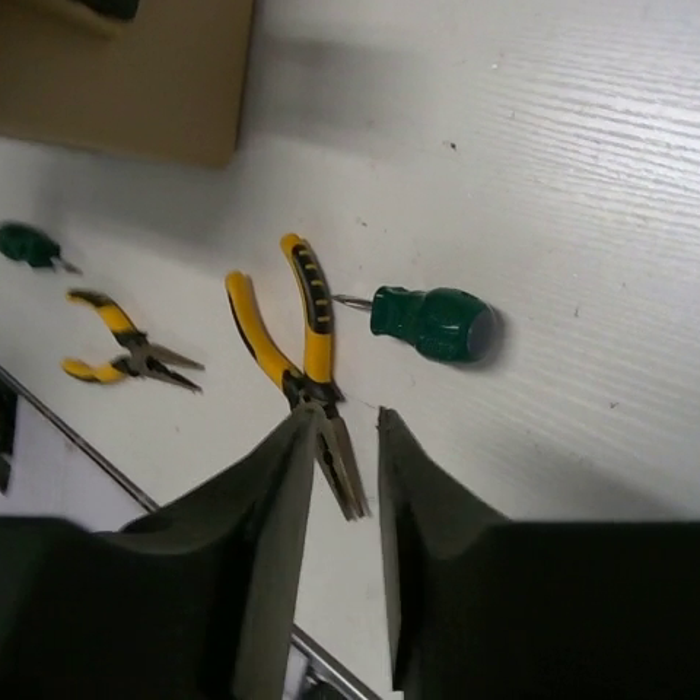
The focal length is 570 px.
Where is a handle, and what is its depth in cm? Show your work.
Location: (312, 283)
Edge pixels: (299, 236), (326, 385)
Span in pixels = √((326 - 299)² + (385 - 236)²) = 151 px
Real span ≈ 8.5 cm
Distance from the camera = focal length × real span / span in pixels = 570 × 8.5 / 151 = 32.1 cm
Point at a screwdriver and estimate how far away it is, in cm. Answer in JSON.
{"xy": [448, 324], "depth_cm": 24.6}
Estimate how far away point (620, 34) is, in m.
0.225
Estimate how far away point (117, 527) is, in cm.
46.4
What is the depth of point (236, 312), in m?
0.344
